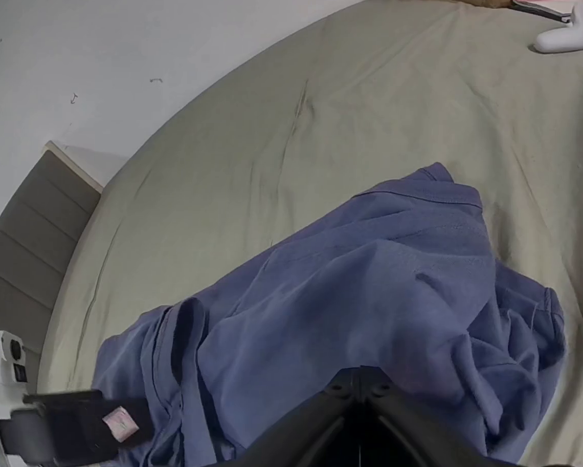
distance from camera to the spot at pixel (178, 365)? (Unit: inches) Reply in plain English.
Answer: 8.4 inches from the camera.
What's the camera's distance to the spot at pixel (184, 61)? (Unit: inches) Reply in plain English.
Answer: Somewhere near 37.0 inches.
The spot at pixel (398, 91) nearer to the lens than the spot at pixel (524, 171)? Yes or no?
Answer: No
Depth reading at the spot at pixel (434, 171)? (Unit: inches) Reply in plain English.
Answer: The spot at pixel (434, 171) sits about 7.7 inches away.
